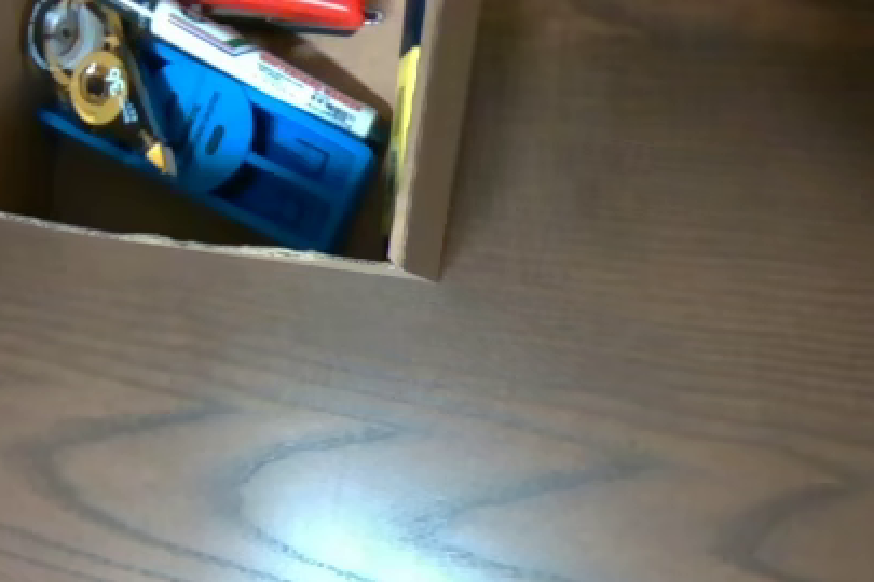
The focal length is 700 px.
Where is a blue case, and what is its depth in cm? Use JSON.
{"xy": [277, 169], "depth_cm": 28.9}
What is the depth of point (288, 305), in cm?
32.0
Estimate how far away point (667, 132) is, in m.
0.295
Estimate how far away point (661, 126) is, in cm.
29.5
